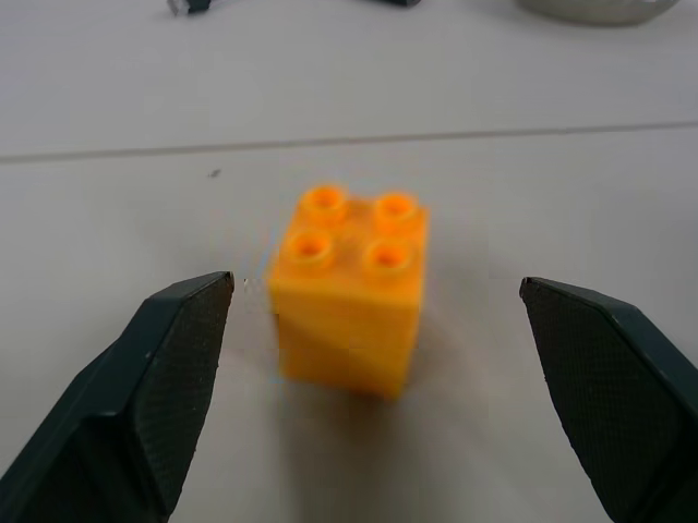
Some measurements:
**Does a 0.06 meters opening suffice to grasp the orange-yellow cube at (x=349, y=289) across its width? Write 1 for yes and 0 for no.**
1

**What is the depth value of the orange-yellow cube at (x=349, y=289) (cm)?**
9.1 centimeters

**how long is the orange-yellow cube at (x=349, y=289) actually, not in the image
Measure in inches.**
1.9 inches

